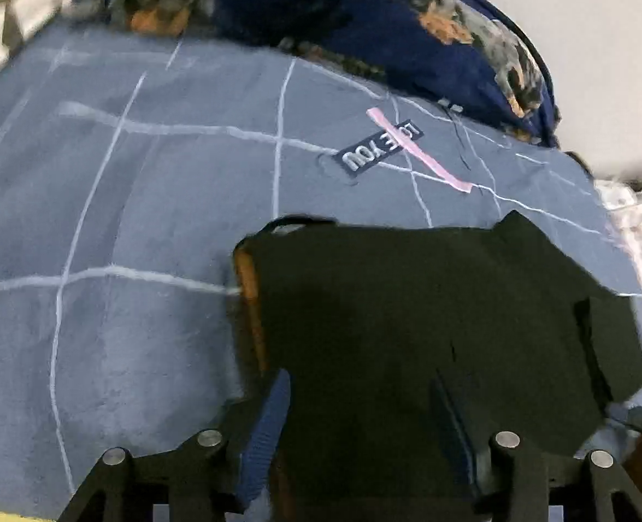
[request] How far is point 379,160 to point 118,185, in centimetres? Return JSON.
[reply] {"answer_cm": 21.1}
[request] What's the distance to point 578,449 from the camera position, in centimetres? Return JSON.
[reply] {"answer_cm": 19.9}
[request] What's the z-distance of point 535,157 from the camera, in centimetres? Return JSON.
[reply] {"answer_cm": 48.0}
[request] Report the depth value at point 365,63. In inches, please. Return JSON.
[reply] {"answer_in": 13.4}
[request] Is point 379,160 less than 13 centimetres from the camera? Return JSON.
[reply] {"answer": false}
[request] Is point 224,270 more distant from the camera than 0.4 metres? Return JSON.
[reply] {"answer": false}
